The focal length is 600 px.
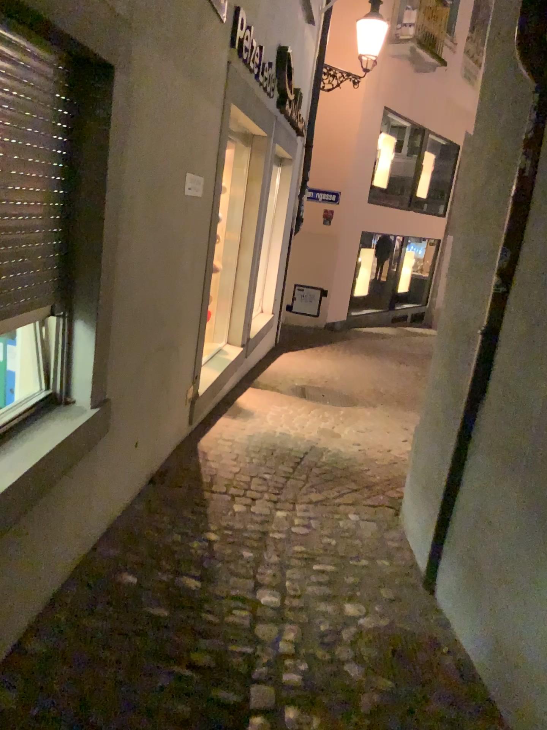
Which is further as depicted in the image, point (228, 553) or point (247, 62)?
point (247, 62)

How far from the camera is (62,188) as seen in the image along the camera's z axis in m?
1.89

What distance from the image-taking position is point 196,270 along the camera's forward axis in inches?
139

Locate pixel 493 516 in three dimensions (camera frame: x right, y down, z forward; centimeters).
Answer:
(76, 55, 209)

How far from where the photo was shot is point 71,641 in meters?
1.92

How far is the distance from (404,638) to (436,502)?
0.65m

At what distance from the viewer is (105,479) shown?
2.47 m

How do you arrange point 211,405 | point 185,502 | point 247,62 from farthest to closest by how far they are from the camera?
point 211,405 > point 247,62 > point 185,502

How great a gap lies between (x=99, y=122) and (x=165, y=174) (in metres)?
0.72

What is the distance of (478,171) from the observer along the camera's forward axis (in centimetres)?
254

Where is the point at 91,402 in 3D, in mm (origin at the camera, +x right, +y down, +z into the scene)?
(-664, 165, 2211)

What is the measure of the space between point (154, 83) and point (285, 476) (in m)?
2.32

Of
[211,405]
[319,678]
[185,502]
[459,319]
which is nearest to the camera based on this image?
[319,678]

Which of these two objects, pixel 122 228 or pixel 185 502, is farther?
pixel 185 502

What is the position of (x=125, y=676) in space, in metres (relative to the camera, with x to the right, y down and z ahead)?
(-0.45, 0.96, 1.83)

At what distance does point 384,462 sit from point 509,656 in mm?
2326

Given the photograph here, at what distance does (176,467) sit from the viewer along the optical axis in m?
3.55

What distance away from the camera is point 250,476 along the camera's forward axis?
362 cm

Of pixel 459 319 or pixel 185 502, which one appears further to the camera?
pixel 185 502

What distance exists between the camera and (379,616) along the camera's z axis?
7.67ft

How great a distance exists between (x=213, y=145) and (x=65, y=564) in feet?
7.66

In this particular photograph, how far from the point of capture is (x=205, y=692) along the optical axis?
1.83m

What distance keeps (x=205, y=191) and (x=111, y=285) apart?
1.43 meters
